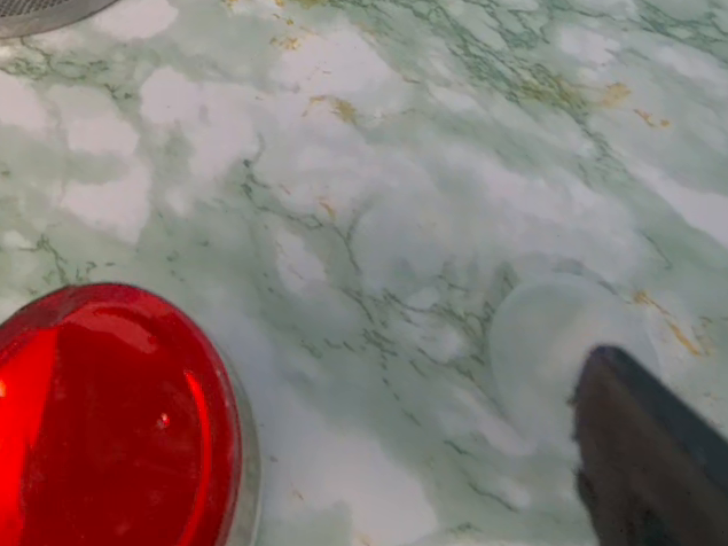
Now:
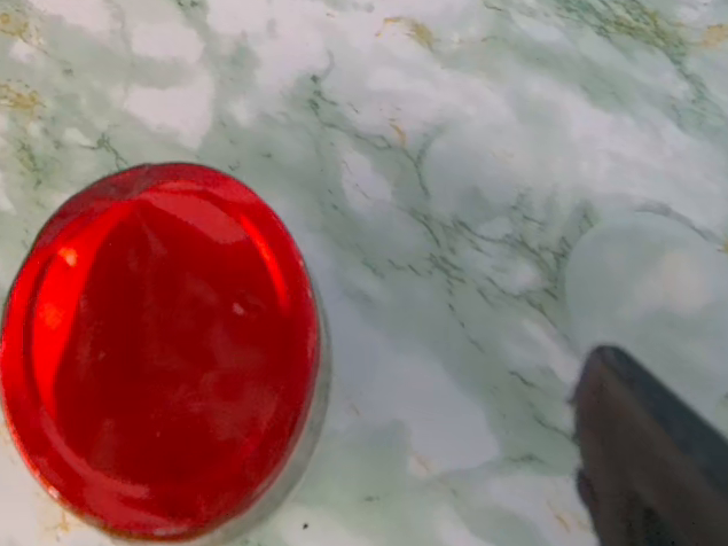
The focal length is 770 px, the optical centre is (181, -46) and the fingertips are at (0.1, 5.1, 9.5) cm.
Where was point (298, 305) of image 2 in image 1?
[217, 417]
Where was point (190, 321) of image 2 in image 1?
[115, 441]
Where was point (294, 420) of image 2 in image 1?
[216, 531]
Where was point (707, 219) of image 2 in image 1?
[616, 273]
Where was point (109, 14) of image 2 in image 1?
[44, 112]
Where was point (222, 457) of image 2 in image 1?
out of view
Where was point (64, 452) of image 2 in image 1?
out of view
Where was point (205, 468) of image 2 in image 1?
out of view
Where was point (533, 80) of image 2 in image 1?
[451, 150]
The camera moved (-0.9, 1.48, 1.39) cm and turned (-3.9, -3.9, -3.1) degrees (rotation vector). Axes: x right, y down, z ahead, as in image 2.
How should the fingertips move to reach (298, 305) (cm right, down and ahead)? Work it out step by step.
Match in image 1: (217, 417)
Lens distortion: small
Corrected for the turn = (217, 417) rotated by (3.9, 3.9, 3.1) degrees = (244, 353)
Shift in x = 244 - 298 = -54 px
Pixels from centre = 244 - 181 = 63 px
Depth = (focal length * move right - pixels from centre * move ahead) / shift = (770 * (-0.9) - 63 * 1.39) / (-54) = (-693 - 87.57) / (-54) = -780.57 / (-54) = 14.5 cm
Right of the camera ≈ 2.2 cm
Down from the camera ≈ 6.2 cm
Offset = (right, down, depth) - fingertips = (2.2, 6.2, 14.5) - (0.1, 5.1, 9.5) = (2.1, 1.1, 5.0) cm
Between the fingers? no
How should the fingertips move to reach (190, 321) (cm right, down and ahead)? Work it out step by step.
Match in image 1: (115, 441)
Lens distortion: small, but non-square pixels can throw off triangulation
Depth ≈ 14.8 cm
Right of the camera ≈ 0.2 cm
Down from the camera ≈ 6.6 cm
Offset = (right, down, depth) - fingertips = (0.2, 6.6, 14.8) - (0.1, 5.1, 9.5) = (0.1, 1.5, 5.3) cm
Between the fingers? no
